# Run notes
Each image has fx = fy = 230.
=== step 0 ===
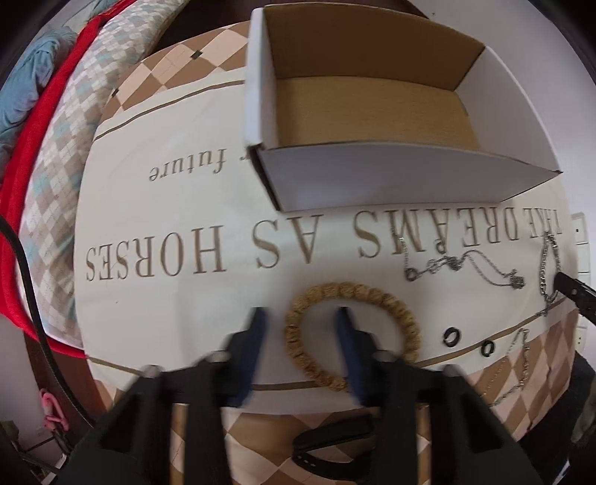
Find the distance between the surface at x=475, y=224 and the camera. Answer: Close to 129 millimetres.
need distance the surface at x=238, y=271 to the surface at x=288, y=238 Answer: Around 35 millimetres.
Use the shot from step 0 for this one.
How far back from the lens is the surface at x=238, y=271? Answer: 131 millimetres, roughly.
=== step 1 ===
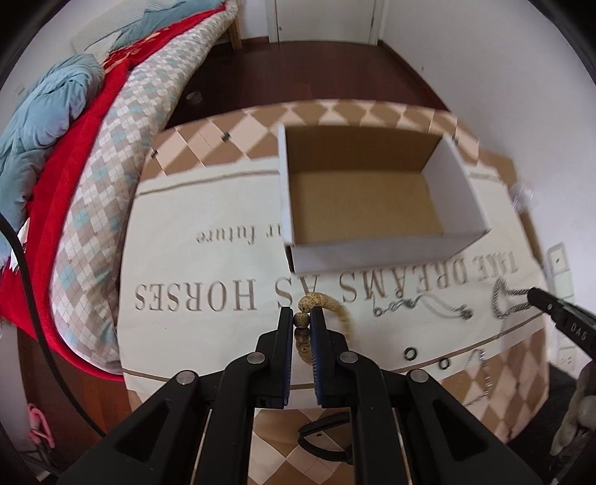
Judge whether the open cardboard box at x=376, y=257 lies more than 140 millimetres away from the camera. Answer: Yep.
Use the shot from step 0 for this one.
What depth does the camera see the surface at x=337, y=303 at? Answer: About 128 millimetres.
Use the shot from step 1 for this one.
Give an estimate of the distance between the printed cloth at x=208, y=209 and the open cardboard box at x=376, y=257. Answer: It's about 182 millimetres.
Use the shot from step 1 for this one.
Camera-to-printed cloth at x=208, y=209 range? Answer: It's about 238 millimetres away.
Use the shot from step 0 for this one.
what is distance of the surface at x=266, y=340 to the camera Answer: About 127 millimetres from the camera.
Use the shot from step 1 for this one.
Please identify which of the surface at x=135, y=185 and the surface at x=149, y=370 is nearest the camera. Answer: The closer one is the surface at x=149, y=370.
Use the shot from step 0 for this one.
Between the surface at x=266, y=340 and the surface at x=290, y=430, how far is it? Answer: They're about 69 millimetres apart.
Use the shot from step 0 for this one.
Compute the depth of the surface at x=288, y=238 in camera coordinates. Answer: It's 132 millimetres away.
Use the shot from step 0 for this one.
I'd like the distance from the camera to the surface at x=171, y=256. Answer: Looks like 134 millimetres.
